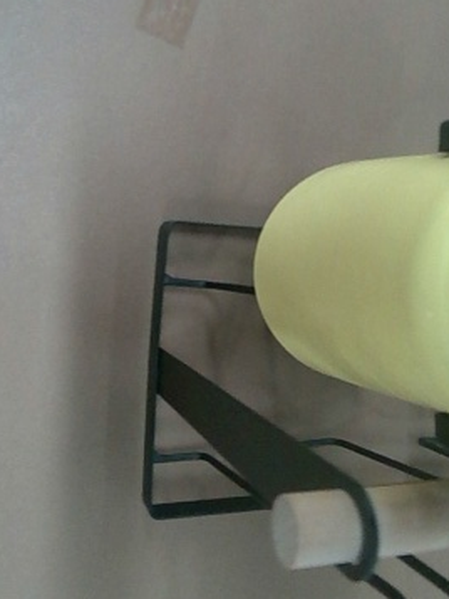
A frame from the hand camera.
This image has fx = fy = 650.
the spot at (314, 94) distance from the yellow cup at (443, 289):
21 centimeters
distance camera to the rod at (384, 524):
12 centimeters
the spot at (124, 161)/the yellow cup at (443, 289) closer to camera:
the yellow cup at (443, 289)
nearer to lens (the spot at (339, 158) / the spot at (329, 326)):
the spot at (329, 326)
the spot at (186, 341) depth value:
30 centimeters
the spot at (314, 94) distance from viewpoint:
31 centimeters
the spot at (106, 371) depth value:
29 centimeters
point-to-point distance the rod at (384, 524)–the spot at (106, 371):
19 centimeters
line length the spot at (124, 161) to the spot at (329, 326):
15 centimeters
